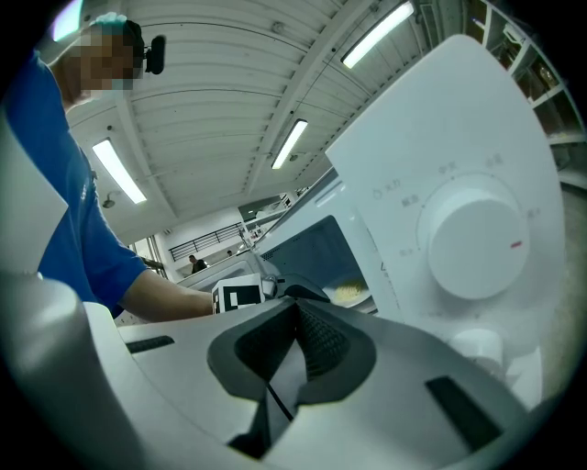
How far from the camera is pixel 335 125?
8.304 feet

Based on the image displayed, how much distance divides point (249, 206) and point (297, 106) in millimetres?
2792

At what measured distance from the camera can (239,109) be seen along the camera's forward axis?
1.412 meters

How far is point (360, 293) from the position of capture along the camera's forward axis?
238 millimetres

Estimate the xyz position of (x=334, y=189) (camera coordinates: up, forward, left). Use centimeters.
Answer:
(3.6, 11.1, -3.3)

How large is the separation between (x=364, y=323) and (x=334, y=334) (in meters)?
0.018

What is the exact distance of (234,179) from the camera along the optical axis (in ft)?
9.425

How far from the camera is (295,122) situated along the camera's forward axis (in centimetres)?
171.8

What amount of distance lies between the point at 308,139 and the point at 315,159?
113.1cm

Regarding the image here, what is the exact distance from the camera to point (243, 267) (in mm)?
331

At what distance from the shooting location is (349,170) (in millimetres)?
65

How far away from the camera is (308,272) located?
1.394 ft

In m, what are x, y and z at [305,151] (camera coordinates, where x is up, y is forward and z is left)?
(1.973, 3.090, -0.273)

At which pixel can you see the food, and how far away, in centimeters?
(349,295), 25.4 centimeters

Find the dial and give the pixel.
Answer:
(477, 242)

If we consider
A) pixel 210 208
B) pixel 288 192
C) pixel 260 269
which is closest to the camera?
pixel 260 269

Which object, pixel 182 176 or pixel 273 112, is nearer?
pixel 273 112

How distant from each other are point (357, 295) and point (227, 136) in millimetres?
2454

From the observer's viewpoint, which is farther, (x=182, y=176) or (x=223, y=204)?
(x=223, y=204)
